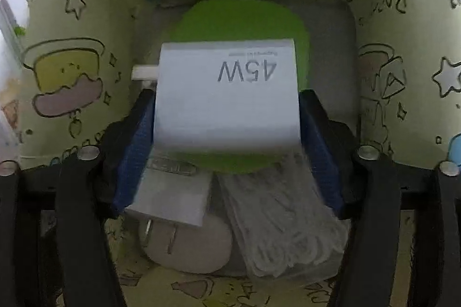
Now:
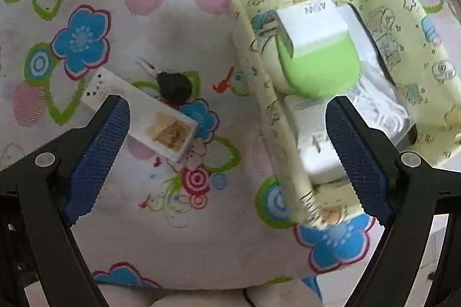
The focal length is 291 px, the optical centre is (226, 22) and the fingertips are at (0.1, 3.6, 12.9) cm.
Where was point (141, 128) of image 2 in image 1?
out of view
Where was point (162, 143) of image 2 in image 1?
[6, 117]
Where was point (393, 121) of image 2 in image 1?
[310, 247]
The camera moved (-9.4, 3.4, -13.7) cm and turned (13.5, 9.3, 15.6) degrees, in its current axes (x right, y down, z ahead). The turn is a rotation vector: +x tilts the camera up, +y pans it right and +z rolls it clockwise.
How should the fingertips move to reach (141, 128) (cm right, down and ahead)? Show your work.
Same point in image 1: out of view, so can't triangulate
Estimated depth ≈ 25.1 cm
Right of the camera ≈ -7.9 cm
Down from the camera ≈ 9.8 cm
From the fingertips = (right, down, depth) - fingertips = (-7.9, 9.8, 25.1) - (0.1, 3.6, 12.9) = (-8.0, 6.2, 12.2) cm
If I closed now, would that point be between the fingertips? no
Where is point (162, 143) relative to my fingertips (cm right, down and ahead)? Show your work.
Same point in image 1: (6, 117)
Lens distortion: too large to triangulate
Estimated depth ≈ 24.5 cm
Right of the camera ≈ -5.9 cm
Down from the camera ≈ 11.0 cm
From the fingertips = (right, down, depth) - fingertips = (-5.9, 11.0, 24.5) - (0.1, 3.6, 12.9) = (-6.0, 7.4, 11.6) cm
If I closed now, would that point be between the fingertips? no
